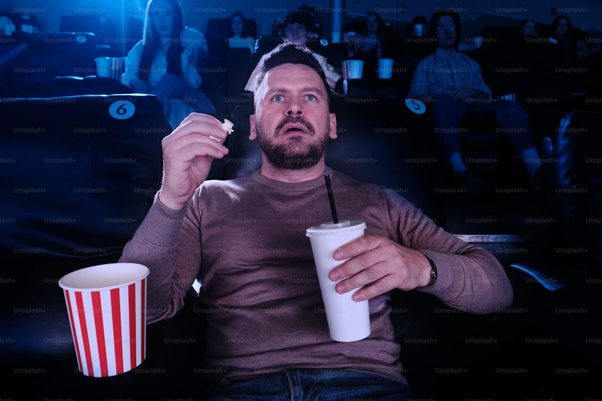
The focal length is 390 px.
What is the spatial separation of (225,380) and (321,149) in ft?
2.29

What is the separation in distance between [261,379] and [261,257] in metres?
0.31

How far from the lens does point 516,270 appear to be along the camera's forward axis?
109 cm

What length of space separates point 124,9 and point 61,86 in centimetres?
518

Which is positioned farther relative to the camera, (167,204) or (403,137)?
(403,137)

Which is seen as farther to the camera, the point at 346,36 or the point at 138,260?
the point at 346,36

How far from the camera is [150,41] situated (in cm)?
297

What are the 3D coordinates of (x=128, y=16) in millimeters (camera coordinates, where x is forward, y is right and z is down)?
(6996, -3085, -3295)

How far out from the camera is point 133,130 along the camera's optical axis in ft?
4.25

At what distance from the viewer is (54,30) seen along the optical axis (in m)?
7.54

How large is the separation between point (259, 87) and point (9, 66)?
3.23m

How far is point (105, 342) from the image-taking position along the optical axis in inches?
27.8

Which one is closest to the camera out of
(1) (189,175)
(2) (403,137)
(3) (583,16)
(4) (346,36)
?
(1) (189,175)

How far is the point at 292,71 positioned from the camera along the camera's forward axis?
4.15ft

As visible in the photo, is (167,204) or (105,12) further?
(105,12)

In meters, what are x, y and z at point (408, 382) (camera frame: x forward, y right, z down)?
(1.02, 0.28, 0.47)

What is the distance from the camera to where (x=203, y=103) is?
277 centimetres

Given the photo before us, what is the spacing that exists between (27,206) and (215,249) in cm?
65

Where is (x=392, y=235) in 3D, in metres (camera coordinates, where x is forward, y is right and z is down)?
(1.16, 0.27, 0.10)

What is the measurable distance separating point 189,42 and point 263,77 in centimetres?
212

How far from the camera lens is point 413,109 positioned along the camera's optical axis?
1442mm

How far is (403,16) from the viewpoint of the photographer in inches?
319

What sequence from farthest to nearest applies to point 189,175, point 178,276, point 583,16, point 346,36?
point 583,16 > point 346,36 > point 178,276 > point 189,175
